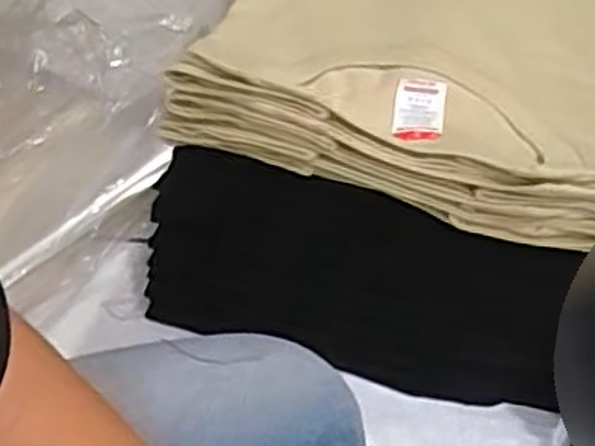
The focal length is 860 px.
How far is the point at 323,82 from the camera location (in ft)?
1.784

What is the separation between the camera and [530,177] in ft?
1.537

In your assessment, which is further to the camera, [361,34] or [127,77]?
[127,77]

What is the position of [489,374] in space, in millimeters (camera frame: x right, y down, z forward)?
(123, 97, 552)

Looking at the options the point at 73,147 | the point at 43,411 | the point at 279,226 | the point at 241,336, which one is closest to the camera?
the point at 43,411

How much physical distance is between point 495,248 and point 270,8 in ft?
0.778

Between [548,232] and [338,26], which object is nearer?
[548,232]

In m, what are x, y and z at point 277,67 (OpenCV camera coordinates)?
(-0.013, -0.099, 0.551)

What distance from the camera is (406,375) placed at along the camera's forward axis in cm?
58.5

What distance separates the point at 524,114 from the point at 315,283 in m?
0.166

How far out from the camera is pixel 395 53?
54.5cm

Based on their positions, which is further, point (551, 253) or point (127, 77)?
point (127, 77)

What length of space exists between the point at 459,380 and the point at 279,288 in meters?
0.137

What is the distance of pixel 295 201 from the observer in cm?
51.0

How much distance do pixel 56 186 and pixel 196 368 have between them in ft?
0.888

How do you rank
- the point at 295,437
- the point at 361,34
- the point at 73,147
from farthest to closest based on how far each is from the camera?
the point at 73,147, the point at 361,34, the point at 295,437

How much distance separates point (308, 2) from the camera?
23.73 inches

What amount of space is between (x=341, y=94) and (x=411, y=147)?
0.070 meters

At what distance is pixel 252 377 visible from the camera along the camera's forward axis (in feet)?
1.404

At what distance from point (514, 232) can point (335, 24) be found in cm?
19.3

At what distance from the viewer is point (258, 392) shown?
42.3 centimetres

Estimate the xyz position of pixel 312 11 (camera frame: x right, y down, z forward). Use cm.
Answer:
(1.0, -14.6, 59.5)

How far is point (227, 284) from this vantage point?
0.561m
